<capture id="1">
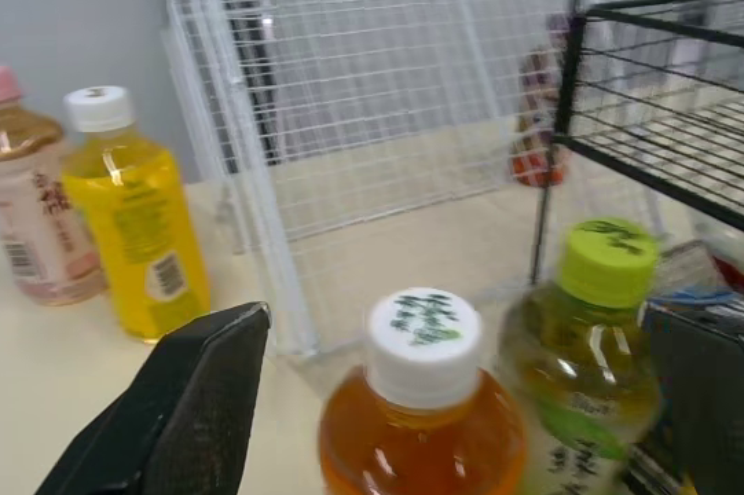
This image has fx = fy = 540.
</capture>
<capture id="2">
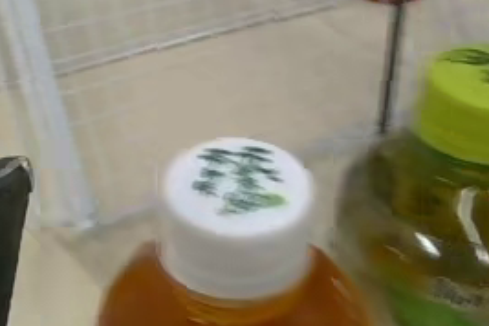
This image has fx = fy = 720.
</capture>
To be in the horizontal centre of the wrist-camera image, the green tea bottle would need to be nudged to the left.
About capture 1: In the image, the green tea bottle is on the right.
